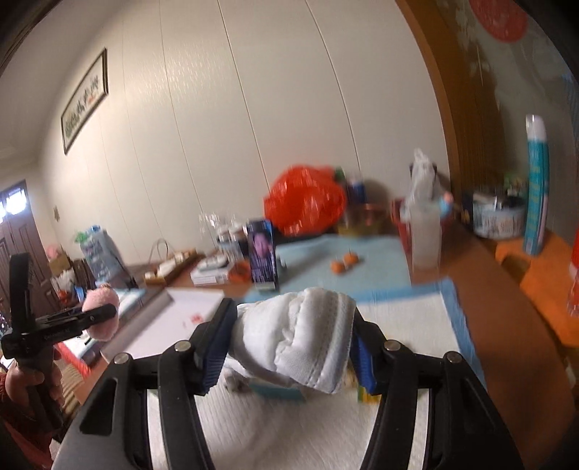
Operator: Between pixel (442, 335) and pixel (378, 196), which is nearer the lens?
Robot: Pixel (442, 335), by the look of it.
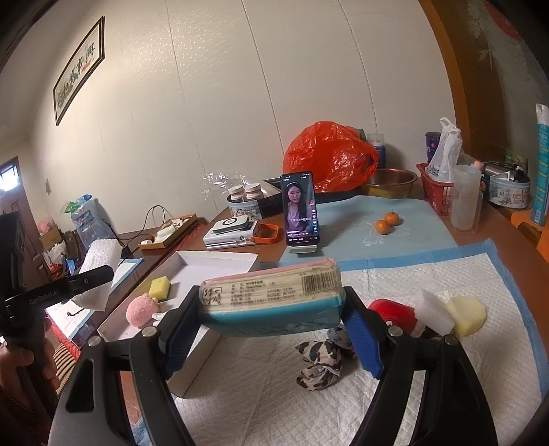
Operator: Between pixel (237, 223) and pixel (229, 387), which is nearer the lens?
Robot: Pixel (229, 387), by the look of it.
